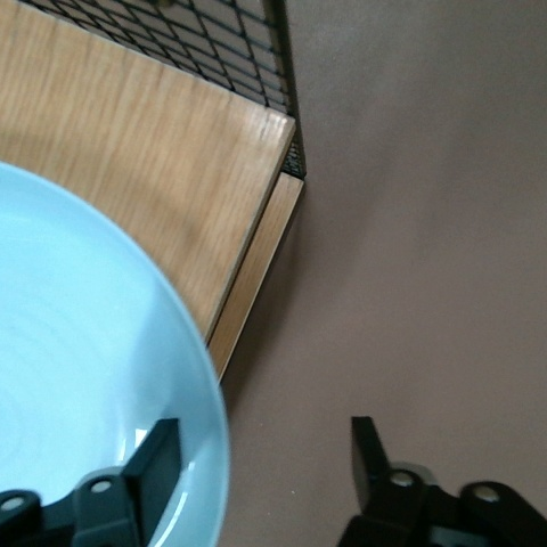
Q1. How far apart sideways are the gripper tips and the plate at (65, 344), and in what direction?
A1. Left: 6.5 centimetres

